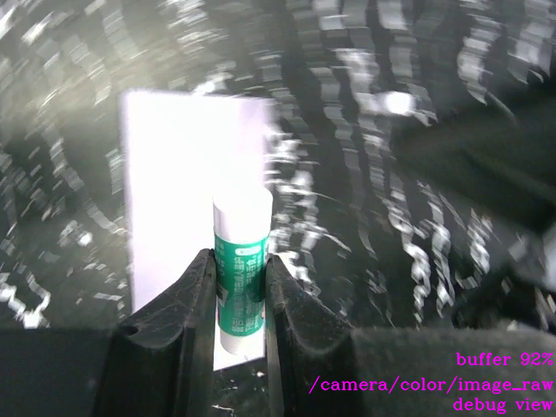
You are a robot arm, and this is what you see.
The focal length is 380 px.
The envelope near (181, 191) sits 27 centimetres from the camera.
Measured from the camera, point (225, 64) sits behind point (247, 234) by 15 centimetres.
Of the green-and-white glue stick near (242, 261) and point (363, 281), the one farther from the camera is point (363, 281).
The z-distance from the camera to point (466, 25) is 42 centimetres.
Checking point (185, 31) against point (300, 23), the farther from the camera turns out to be point (300, 23).
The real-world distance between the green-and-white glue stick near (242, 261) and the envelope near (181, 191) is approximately 16 centimetres.
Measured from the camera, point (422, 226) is 43 centimetres away.
